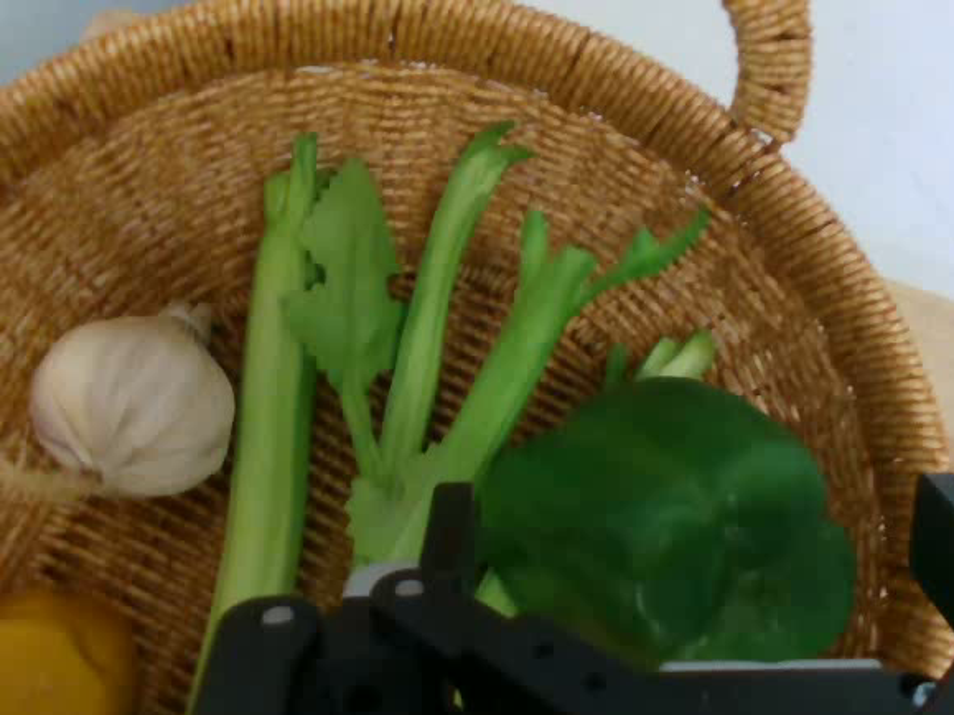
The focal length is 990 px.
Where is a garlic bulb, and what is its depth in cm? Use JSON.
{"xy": [132, 406], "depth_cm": 22.6}
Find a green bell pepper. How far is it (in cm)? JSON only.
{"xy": [676, 518], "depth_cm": 21.3}
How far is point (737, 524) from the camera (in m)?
0.215
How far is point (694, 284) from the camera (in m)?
0.275
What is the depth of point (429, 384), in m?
0.268
